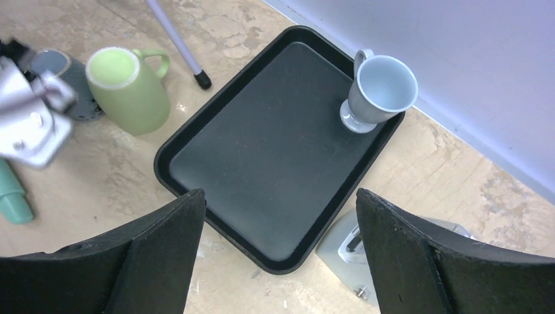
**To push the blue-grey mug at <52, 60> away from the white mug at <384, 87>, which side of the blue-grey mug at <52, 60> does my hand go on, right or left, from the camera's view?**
right

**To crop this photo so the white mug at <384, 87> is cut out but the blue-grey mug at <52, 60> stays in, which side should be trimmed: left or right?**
right

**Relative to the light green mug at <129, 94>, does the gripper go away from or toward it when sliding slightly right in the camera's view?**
away from

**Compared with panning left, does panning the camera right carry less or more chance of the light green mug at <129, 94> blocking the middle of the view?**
less

